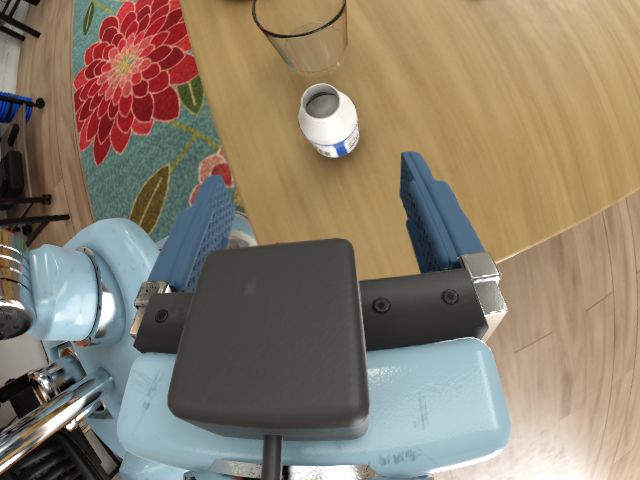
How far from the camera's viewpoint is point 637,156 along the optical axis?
218 millimetres

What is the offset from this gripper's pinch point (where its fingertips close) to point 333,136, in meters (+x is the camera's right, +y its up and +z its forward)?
(0.014, 0.046, 0.053)

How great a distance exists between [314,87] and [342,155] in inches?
3.71

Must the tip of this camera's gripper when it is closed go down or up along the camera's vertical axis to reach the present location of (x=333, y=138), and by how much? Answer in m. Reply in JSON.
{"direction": "up", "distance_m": 0.045}

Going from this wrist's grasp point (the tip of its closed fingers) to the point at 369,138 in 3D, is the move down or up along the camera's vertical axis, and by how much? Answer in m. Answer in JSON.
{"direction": "up", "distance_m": 0.071}

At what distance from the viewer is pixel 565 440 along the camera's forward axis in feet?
2.325

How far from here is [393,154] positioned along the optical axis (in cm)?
27.6

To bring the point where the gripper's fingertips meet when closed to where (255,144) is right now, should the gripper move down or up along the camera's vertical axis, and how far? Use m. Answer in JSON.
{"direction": "up", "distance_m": 0.071}

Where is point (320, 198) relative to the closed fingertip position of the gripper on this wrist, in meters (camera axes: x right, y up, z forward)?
(0.005, 0.011, 0.137)

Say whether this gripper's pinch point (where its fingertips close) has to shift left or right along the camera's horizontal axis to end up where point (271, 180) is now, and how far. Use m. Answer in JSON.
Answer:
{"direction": "left", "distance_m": 0.046}

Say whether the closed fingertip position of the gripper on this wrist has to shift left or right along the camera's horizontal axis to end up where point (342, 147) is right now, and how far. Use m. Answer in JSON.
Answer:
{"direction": "right", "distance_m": 0.024}

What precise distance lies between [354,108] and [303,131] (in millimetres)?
43

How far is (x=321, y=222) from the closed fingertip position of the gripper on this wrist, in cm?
14.0

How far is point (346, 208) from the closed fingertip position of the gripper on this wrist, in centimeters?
13.8

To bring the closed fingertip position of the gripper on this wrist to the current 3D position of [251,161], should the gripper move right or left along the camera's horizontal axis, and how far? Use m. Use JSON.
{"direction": "left", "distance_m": 0.069}

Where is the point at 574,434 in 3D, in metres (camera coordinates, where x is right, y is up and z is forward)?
(1.070, -0.818, 0.700)

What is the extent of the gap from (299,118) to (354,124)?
43 millimetres

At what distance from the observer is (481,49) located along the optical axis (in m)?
0.246

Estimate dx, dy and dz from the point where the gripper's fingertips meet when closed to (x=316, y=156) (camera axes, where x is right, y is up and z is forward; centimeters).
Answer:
(0.1, 5.4, 13.3)

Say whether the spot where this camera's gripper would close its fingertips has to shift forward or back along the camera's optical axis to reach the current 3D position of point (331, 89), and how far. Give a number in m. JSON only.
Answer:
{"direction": "forward", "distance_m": 0.029}
